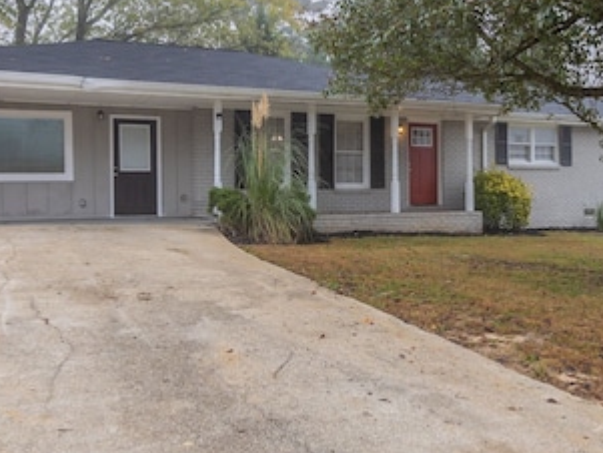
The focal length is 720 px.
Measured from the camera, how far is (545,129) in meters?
16.3

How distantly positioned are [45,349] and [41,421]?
133cm

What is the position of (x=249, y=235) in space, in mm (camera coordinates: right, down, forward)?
(-720, 122, 10642)

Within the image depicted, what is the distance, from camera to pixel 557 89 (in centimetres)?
822

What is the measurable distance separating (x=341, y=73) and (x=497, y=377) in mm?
6107

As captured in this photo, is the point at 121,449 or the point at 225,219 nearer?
the point at 121,449

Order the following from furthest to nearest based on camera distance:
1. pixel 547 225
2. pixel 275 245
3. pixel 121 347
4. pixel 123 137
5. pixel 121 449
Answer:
pixel 547 225 → pixel 123 137 → pixel 275 245 → pixel 121 347 → pixel 121 449

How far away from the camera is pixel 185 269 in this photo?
311 inches

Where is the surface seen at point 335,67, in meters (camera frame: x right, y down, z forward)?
(0.47, -2.10, 9.43)

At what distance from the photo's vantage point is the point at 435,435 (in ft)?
11.3

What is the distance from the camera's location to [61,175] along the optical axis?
1271 centimetres

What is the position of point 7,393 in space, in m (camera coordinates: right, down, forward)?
(-1.54, 0.88, 4.07)

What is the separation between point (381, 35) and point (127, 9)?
58.4 feet

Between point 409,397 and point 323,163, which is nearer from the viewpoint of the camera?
point 409,397

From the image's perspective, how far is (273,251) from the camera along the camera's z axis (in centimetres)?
977

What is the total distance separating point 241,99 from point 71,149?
9.78ft

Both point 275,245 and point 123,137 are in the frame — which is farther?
point 123,137

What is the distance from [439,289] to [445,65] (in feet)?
8.60

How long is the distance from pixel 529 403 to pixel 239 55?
1316 centimetres

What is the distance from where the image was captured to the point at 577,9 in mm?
6819

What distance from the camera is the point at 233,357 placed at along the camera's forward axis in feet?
15.6

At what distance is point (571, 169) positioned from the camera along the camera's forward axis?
16524 mm

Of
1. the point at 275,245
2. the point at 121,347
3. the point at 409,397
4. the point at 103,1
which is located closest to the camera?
the point at 409,397
